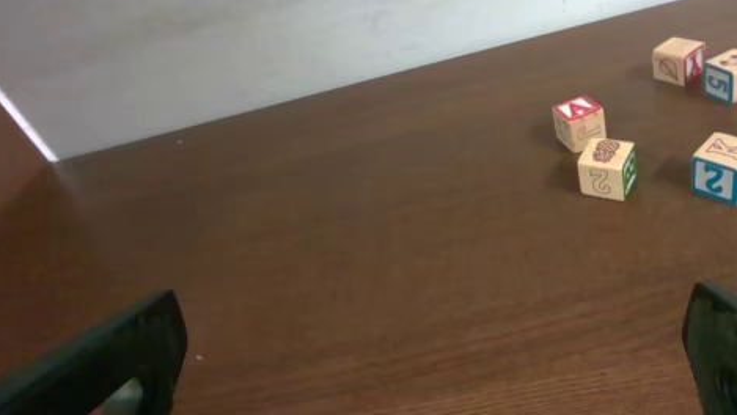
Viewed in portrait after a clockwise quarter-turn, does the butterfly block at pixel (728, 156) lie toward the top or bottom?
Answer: Bottom
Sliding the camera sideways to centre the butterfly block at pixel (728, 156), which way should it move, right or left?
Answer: Right
